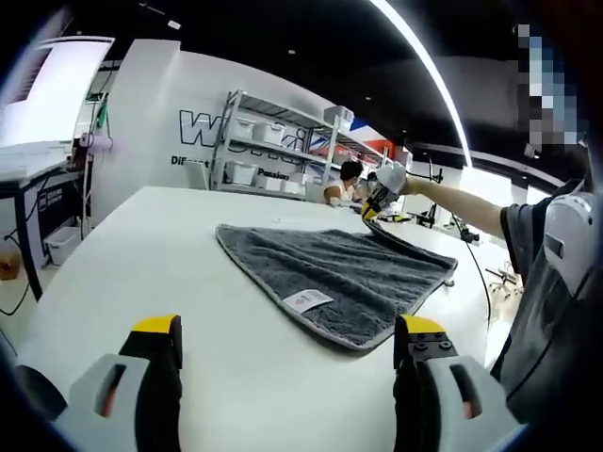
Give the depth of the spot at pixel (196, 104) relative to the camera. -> roughly 198.2 cm
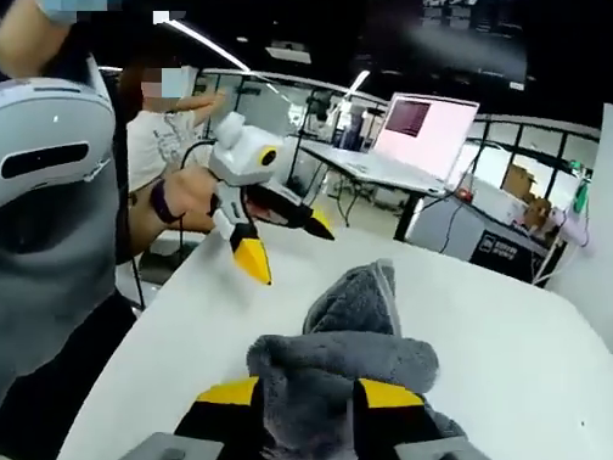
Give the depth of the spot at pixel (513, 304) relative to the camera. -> roughly 40.7 cm
